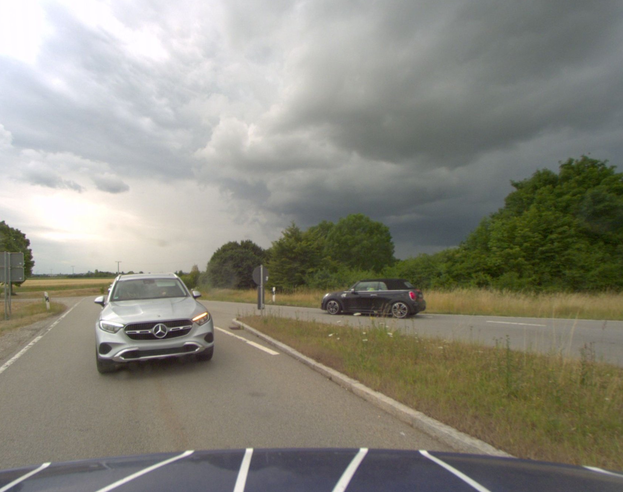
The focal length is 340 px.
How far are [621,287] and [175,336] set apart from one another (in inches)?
1097

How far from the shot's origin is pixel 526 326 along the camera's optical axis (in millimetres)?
11613

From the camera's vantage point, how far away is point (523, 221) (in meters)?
27.6

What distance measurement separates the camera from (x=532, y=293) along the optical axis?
80.0 feet

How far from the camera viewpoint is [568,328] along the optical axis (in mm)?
11190

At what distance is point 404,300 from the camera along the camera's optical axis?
1228 cm

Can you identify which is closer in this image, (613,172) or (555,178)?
(613,172)

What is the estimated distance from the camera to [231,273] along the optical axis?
145 feet

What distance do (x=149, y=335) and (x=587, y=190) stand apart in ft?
104

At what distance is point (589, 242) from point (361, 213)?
1736cm

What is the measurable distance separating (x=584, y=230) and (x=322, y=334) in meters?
25.1

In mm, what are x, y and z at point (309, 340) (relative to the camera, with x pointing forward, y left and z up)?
(7326, 112, -2068)

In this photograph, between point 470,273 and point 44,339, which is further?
point 470,273

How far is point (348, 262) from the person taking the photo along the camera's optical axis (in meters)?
33.9

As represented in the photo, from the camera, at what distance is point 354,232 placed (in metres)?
36.9

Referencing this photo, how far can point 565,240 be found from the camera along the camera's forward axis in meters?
25.4

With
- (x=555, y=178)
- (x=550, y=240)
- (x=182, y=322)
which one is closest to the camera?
(x=182, y=322)

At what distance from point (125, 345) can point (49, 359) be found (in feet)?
11.4

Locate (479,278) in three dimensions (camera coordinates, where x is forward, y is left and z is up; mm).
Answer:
(25651, -11055, -2384)

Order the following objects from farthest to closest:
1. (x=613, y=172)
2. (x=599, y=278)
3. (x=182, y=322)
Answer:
(x=613, y=172), (x=599, y=278), (x=182, y=322)

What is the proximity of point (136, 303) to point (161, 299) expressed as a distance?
0.53 metres

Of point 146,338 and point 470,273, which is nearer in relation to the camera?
point 146,338

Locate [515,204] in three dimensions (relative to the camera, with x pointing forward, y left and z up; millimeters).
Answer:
(31583, -15900, 3083)
